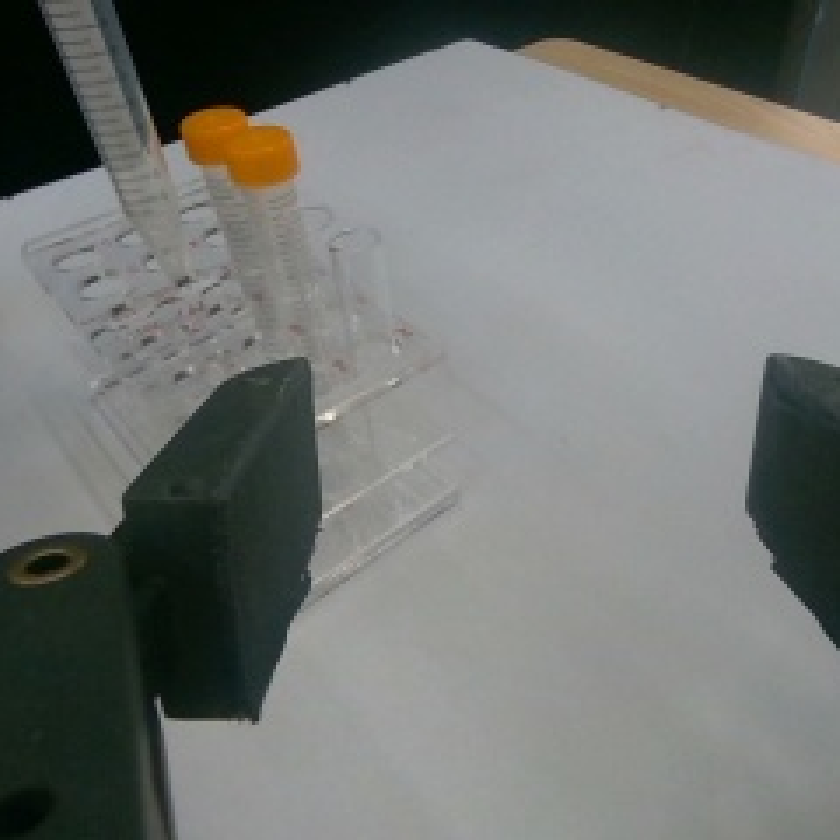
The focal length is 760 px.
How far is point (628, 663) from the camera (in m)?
0.232
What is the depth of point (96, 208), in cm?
44.4
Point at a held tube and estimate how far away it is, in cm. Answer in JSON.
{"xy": [117, 120], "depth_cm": 20.4}
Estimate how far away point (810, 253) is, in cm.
39.0
